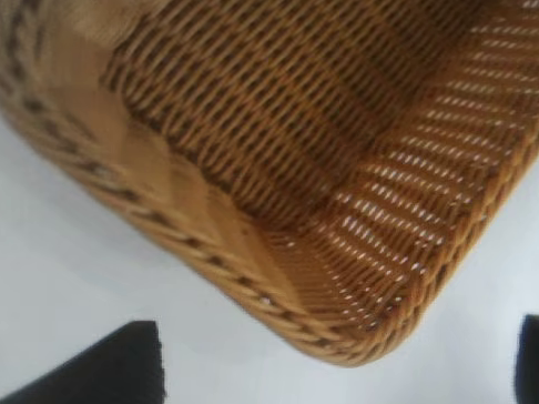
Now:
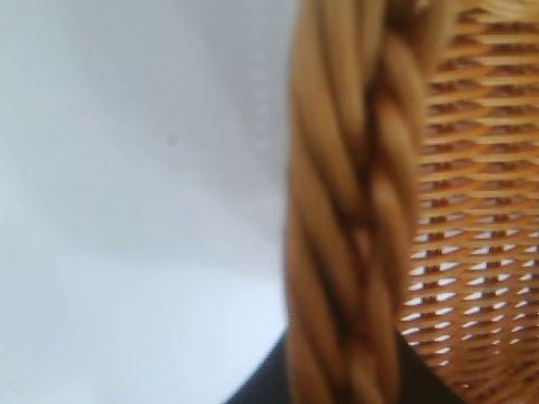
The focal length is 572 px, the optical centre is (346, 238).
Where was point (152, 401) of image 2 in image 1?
[184, 283]
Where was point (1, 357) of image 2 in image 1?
[65, 280]
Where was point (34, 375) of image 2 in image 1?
[93, 287]
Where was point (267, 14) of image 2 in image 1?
out of view
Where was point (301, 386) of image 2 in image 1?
on the gripper
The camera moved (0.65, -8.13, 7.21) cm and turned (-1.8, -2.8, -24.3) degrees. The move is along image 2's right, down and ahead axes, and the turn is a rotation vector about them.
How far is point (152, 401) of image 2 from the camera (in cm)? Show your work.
Same point in image 1: (184, 283)
Lens distortion: small
Without the rotation = (184, 283) rotated by (1.8, 2.8, 24.3) degrees = (213, 201)
Disparity in y = 201 - 401 = -200 px
Pixels from centre = 201 - 238 = -37 px
Depth = (focal length * move down - pixels from centre * move ahead) / disparity = (572 * (-8.13) - (-37) * 7.21) / (-200) = (-4650.36 - (-266.77)) / (-200) = -4383.59 / (-200) = 21.9 cm
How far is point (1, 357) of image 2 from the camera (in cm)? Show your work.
Same point in image 1: (65, 280)
Lens distortion: small
Without the rotation = (65, 280) rotated by (1.8, 2.8, 24.3) degrees = (109, 151)
Disparity in y = 151 - 357 = -206 px
Pixels from centre = 151 - 238 = -87 px
Depth = (focal length * move down - pixels from centre * move ahead) / disparity = (572 * (-8.13) - (-87) * 7.21) / (-206) = (-4650.36 - (-627.27)) / (-206) = -4023.09 / (-206) = 19.5 cm
